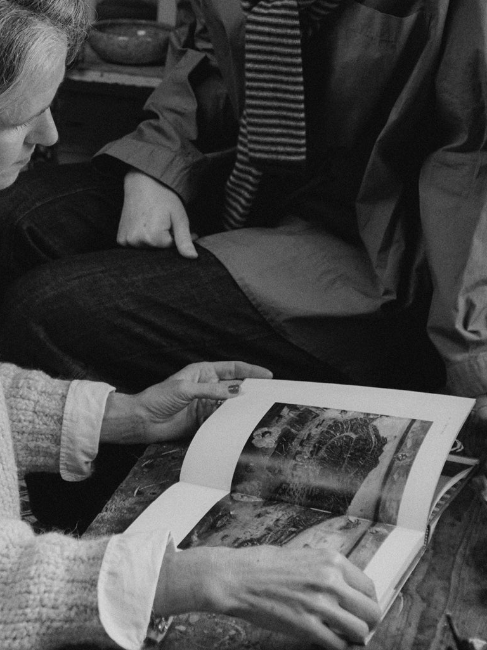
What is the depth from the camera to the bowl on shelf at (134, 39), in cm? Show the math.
Edge pixels: (87, 39), (167, 44)
Actual span across the view ≈ 16.4 cm
Span in pixels = √((167 − 87)² + (44 − 39)²) = 80 px
Focal length ≈ 1270 px
Depth = focal length × actual span ÷ span in pixels = 1270 × 16.4 ÷ 80 = 260.4 cm
